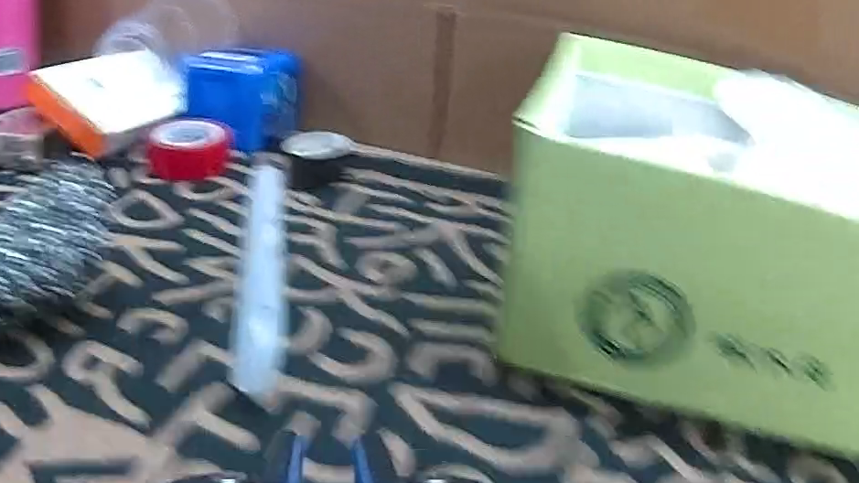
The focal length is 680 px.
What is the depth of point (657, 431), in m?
0.206
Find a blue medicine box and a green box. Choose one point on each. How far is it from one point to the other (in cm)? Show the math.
Blue medicine box: pixel (247, 91), depth ≈ 37.5 cm
Green box: pixel (664, 281), depth ≈ 18.9 cm
Difference across the image ≈ 18.9 cm
Depth difference = 37.5 − 18.9 = 18.6 cm
Straight-line distance = √(difference across the image² + depth difference²) = √(18.9² + 18.6²) = 26.5 cm
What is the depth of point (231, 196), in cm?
34.7
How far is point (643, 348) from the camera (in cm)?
20.3
